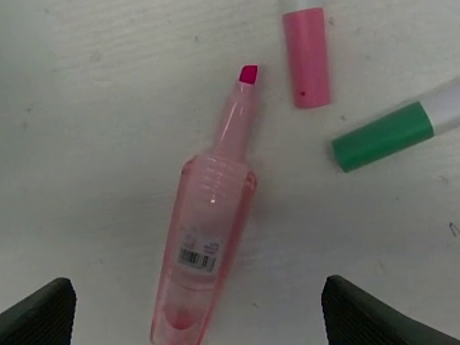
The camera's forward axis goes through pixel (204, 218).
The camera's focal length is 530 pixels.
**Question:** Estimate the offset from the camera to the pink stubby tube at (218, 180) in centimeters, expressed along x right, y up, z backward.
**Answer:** (0.5, 1.3, -18.2)

